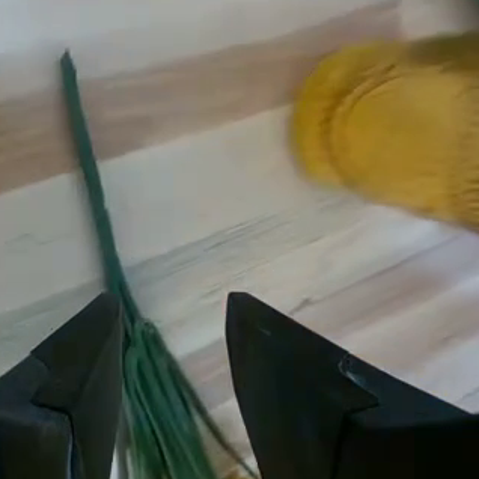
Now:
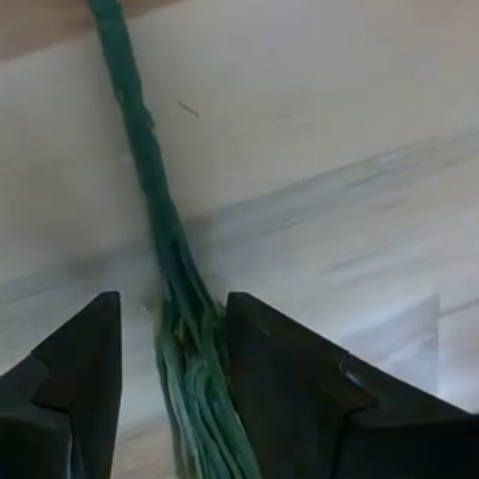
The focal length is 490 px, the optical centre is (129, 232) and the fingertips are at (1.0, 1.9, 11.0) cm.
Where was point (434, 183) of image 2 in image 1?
[252, 245]
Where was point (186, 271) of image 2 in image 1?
[125, 298]
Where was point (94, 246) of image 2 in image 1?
[70, 285]
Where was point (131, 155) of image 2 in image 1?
[96, 231]
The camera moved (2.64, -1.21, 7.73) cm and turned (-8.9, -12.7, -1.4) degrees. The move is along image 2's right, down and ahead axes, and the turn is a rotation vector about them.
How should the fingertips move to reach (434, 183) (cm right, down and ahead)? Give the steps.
Same point in image 1: (252, 245)
Lens distortion: small
Corrected for the turn = (252, 245) rotated by (8.9, 12.7, 1.4) degrees = (379, 171)
Parallax in x = 379 - 434 = -55 px
Pixels from centre = 379 - 129 = 250 px
Depth = (focal length * move right - pixels from centre * move ahead) / parallax = (490 * 2.64 - 250 * 7.73) / (-55) = (1293.6 - 1932.5) / (-55) = -638.9 / (-55) = 11.6 cm
Right of the camera = (x - centre x) * depth / focal length = (434 - 129) * 11.6 / 490 = 7.2 cm
Down from the camera = (y - centre y) * depth / focal length = (183 - 232) * 11.6 / 490 = -1.2 cm
From the fingertips = (right, down, depth) - fingertips = (7.2, -1.2, 11.6) - (1.0, 1.9, 11.0) = (6.2, -3.1, 0.6) cm
Between the fingers? no
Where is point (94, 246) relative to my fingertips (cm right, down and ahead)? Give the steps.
Same point in image 1: (70, 285)
Lens distortion: small
Corrected for the turn = (70, 285) rotated by (8.9, 12.7, 1.4) degrees = (179, 208)
Parallax in x = 179 - 94 = 85 px
Pixels from centre = 179 - 129 = 50 px
Depth = (focal length * move right - pixels from centre * move ahead) / parallax = (490 * 2.64 - 50 * 7.73) / 85 = (1293.6 - 386.5) / 85 = 907.1 / 85 = 10.7 cm
Right of the camera = (x - centre x) * depth / focal length = (94 - 129) * 10.7 / 490 = -0.8 cm
Down from the camera = (y - centre y) * depth / focal length = (246 - 232) * 10.7 / 490 = 0.3 cm
From the fingertips = (right, down, depth) - fingertips = (-0.8, 0.3, 10.7) - (1.0, 1.9, 11.0) = (-1.8, -1.6, -0.3) cm
Between the fingers? maybe
